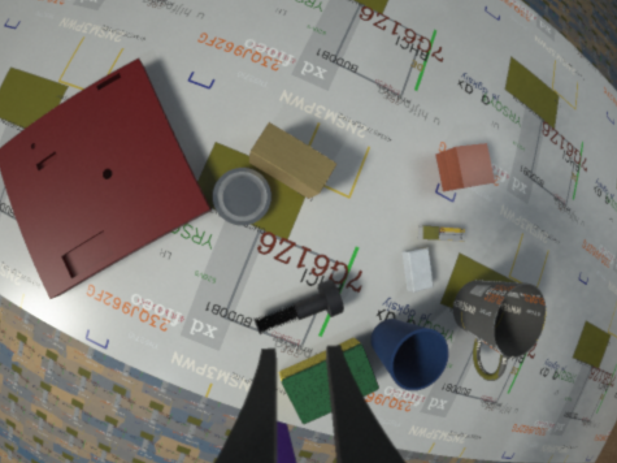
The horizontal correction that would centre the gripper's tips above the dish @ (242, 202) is 0.085 m.
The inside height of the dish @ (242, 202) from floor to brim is 0.009 m.
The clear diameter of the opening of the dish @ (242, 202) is 0.051 m.
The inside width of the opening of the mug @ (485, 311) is 0.080 m.
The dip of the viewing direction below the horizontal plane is 80 degrees.
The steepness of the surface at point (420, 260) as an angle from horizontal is 0 degrees.
